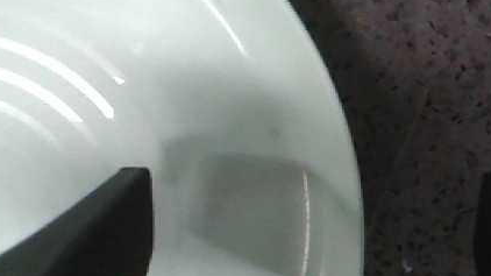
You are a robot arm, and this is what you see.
the plate horizontal side vs hand: left
camera-to-plate distance (m): 0.138
